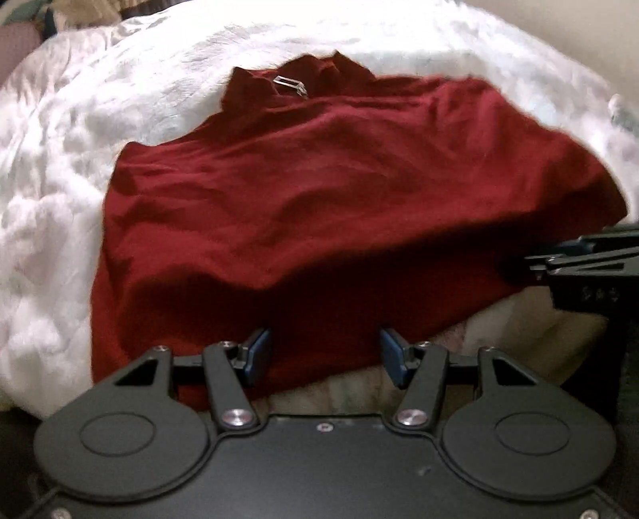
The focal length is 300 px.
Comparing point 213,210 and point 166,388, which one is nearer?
point 166,388

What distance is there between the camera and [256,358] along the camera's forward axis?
0.355 ft

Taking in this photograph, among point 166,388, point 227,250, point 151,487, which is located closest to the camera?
point 151,487

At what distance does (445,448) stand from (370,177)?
181mm

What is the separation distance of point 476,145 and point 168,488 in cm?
27.9

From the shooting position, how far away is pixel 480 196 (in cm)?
18.9

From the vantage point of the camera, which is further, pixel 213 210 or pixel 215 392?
pixel 213 210

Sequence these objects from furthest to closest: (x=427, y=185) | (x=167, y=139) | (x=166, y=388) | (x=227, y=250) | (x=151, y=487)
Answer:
(x=167, y=139)
(x=427, y=185)
(x=227, y=250)
(x=166, y=388)
(x=151, y=487)

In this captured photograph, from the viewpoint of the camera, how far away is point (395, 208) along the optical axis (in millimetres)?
189

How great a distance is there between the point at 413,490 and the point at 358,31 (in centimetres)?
60.7

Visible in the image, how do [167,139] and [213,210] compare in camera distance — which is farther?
[167,139]

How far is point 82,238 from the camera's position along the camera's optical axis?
0.190 m

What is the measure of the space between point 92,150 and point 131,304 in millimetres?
303

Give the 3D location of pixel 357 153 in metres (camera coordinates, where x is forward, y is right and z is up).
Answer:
(0.215, 0.025, 0.084)

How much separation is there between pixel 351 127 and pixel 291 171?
0.220 feet

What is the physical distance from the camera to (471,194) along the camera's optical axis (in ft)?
0.632

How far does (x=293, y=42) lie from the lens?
0.393m

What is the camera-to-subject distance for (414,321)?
0.169 meters

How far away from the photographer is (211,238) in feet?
0.561

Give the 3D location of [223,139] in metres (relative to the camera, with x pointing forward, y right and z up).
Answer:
(0.250, -0.095, 0.116)

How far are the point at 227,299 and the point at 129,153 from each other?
0.685ft

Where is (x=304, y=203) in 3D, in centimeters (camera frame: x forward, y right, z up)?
(18.6, -1.3, 3.8)

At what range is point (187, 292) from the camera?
0.145 metres
